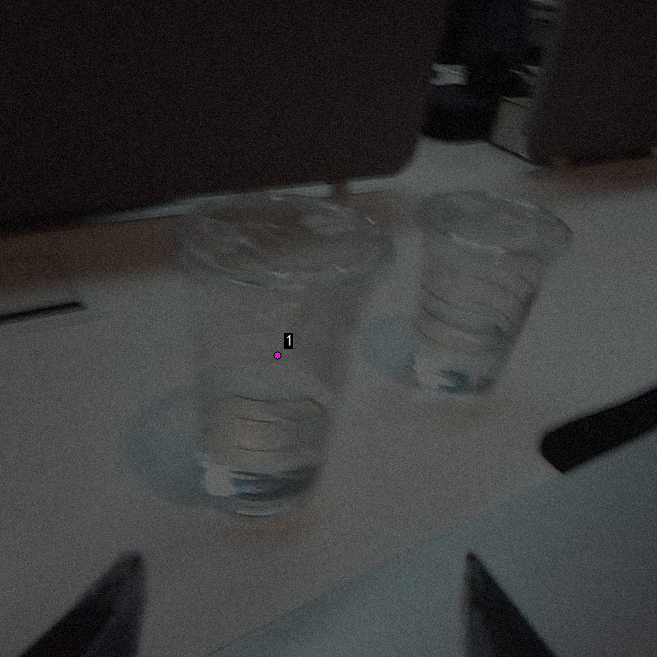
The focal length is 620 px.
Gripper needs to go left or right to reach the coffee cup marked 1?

left

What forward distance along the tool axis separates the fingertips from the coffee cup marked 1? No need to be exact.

157 millimeters

